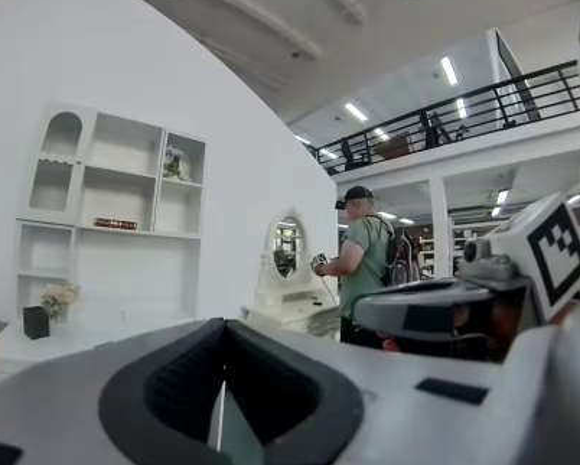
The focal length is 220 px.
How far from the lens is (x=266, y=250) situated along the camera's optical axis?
1900 mm

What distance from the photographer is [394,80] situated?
427.4 centimetres

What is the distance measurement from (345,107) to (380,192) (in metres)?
2.425

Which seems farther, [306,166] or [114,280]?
[306,166]

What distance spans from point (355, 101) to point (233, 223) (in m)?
5.117

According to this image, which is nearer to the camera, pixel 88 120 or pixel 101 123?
pixel 88 120

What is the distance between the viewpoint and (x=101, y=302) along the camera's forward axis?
3.097ft

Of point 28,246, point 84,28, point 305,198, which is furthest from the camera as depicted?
point 305,198

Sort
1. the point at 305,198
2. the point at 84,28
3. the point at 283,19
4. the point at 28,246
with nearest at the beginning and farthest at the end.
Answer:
the point at 28,246 → the point at 84,28 → the point at 305,198 → the point at 283,19

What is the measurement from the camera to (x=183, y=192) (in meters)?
1.348

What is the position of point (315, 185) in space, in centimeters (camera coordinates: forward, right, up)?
(252.4, 29.9, 53.0)

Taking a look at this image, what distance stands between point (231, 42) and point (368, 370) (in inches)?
241.18

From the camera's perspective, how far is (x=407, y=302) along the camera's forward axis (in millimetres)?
157

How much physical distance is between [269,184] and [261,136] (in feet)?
1.551

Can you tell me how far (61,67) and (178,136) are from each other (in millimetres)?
1028

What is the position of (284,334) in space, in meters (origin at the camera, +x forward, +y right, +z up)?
(0.100, -0.001, -0.047)

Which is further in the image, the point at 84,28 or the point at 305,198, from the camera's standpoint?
the point at 305,198

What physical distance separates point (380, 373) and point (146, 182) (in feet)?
4.495

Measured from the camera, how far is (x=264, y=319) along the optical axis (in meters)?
1.556

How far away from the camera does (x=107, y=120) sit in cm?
84.5

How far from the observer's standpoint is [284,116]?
17.704ft

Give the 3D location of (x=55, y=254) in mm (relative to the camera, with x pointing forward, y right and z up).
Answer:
(764, -1274, -166)

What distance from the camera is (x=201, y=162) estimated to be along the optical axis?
127.3cm
